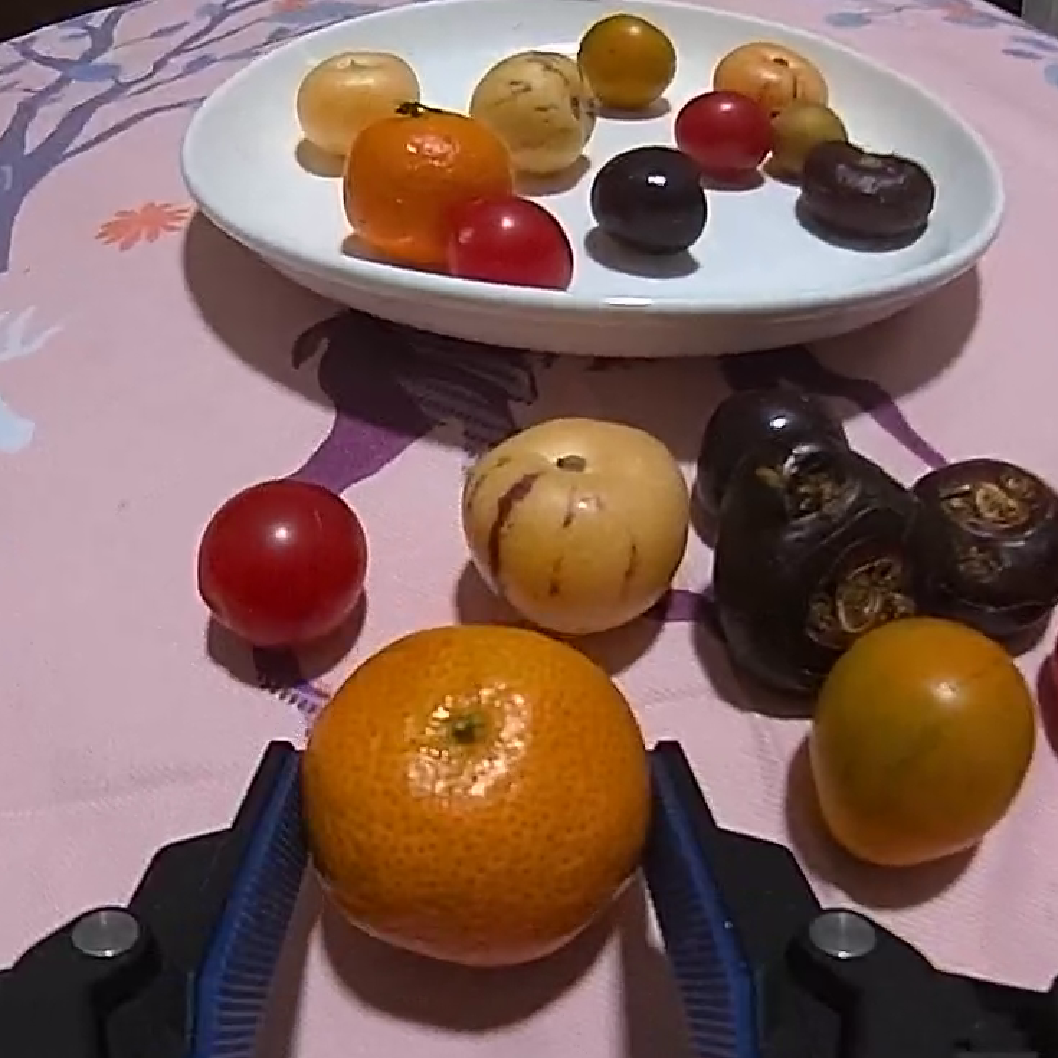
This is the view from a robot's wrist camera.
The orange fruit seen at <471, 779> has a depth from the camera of 100 mm.
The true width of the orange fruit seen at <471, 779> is 43 mm.
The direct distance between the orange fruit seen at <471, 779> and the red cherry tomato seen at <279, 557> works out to 65 mm.
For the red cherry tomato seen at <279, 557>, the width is 30 mm.
